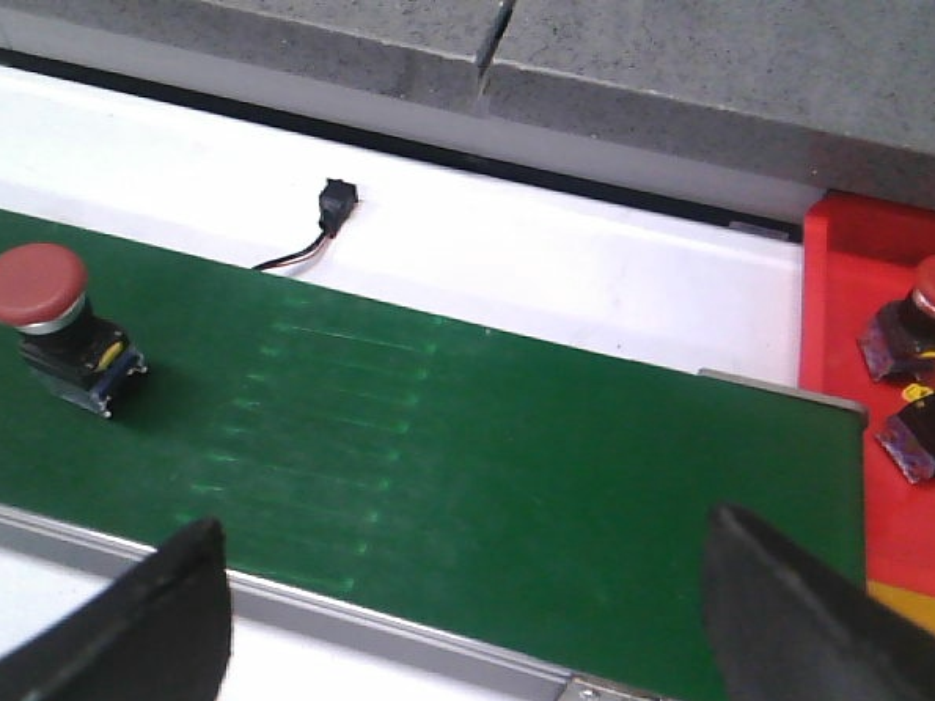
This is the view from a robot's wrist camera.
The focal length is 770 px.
- relative to the red plastic tray at <865, 244>, is the red button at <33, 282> left or right in the picture?
- left
- Is the red button at a larger or smaller distance from the camera than the red plastic tray at <865, 244>? Say farther or closer.
- closer
